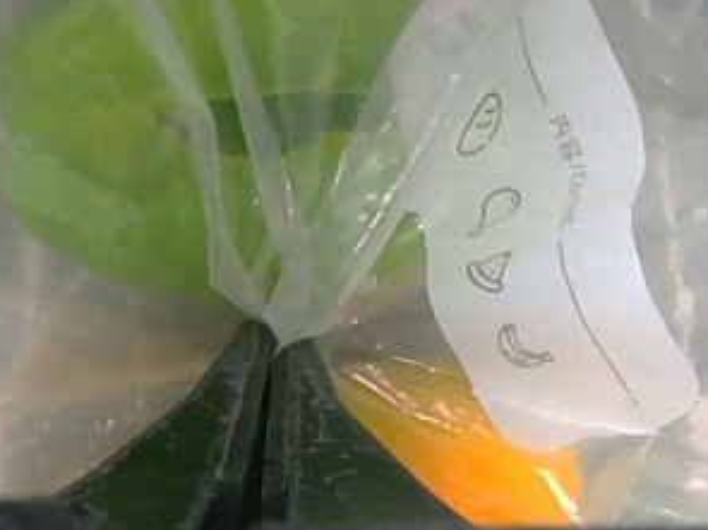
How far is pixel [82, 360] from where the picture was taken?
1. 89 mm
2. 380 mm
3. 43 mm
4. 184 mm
4. 184 mm
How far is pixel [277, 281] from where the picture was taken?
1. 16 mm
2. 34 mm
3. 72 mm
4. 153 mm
4. 153 mm
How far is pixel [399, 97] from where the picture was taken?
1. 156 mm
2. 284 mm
1. 156 mm
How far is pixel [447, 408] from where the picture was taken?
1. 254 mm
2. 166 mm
2. 166 mm
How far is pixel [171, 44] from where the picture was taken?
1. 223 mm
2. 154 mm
2. 154 mm
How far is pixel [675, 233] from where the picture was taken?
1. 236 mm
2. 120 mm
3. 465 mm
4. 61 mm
1. 236 mm
